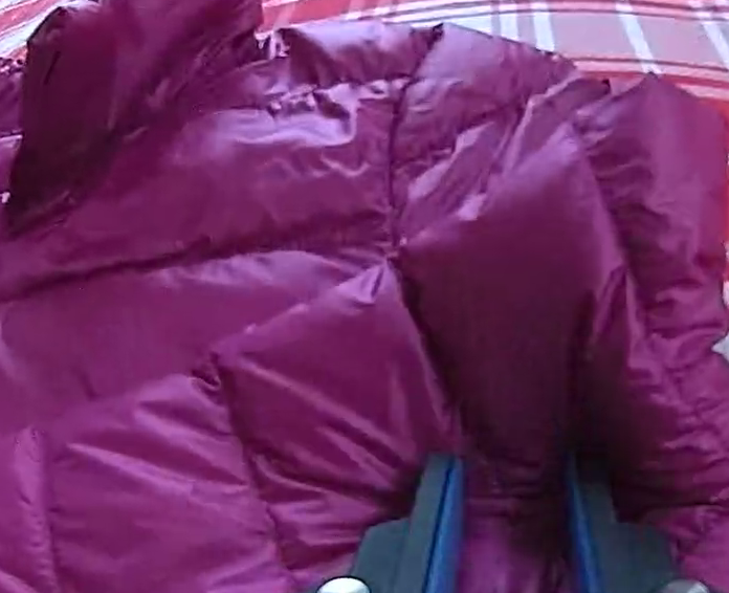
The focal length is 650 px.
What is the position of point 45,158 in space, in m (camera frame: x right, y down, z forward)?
(-0.102, -0.042, 0.182)

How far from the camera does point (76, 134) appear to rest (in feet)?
0.600

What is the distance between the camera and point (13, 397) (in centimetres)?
14.9

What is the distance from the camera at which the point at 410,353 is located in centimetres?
11.0

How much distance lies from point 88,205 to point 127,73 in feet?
0.141

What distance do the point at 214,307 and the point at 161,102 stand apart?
9.2 centimetres

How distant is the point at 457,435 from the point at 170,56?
16.1 centimetres

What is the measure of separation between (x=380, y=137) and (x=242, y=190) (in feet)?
0.125

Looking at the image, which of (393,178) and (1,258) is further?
(1,258)

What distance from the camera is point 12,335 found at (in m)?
0.165

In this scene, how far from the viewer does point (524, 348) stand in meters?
0.100

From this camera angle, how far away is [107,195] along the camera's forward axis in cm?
18.0

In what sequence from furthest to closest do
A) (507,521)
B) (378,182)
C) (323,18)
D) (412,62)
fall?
(323,18) > (412,62) > (378,182) > (507,521)

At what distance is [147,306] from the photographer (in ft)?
0.497

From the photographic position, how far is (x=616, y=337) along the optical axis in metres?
0.089

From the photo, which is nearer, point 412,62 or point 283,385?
point 283,385

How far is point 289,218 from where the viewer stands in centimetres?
15.4

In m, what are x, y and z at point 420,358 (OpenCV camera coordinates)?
(0.009, 0.011, 0.109)

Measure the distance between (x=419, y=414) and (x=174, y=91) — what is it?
14.8 cm

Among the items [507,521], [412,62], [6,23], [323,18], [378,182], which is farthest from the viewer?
[6,23]

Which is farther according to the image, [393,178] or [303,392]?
[393,178]

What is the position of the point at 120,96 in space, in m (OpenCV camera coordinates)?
(-0.080, -0.062, 0.188)

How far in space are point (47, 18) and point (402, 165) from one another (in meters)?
0.115
